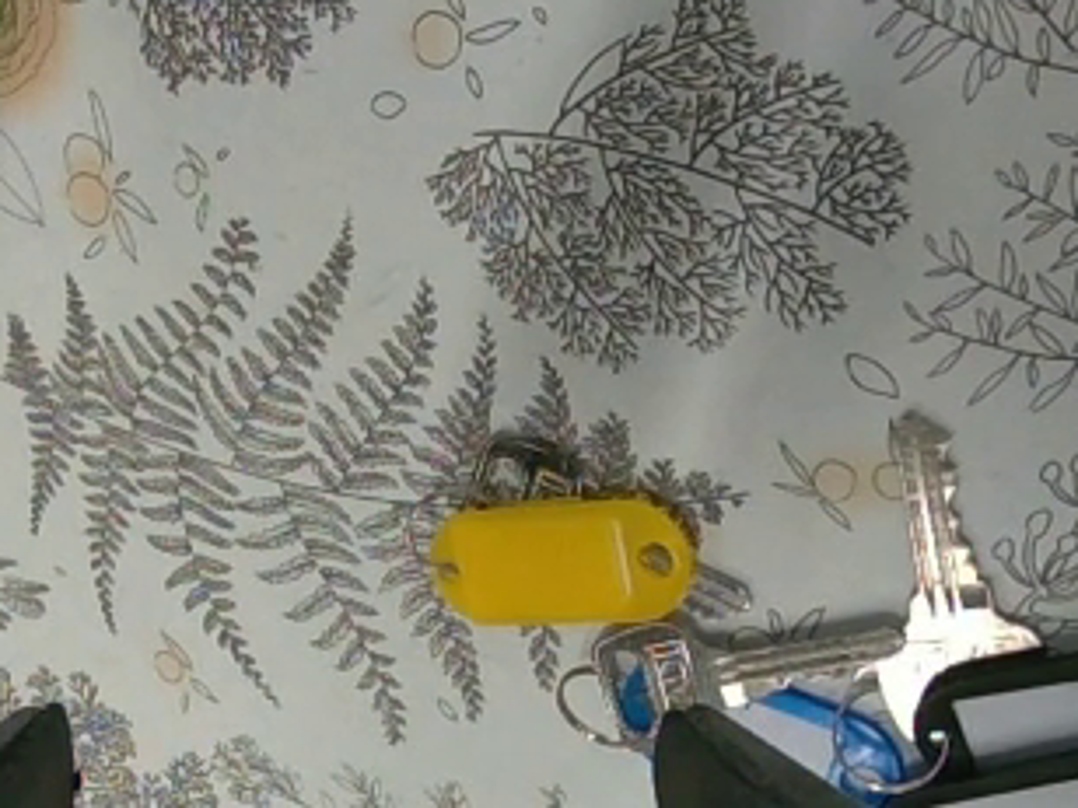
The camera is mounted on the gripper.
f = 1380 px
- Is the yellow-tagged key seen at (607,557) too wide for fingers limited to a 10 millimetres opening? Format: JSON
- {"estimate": true}
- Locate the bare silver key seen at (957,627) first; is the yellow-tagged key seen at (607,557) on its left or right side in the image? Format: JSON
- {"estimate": "left"}
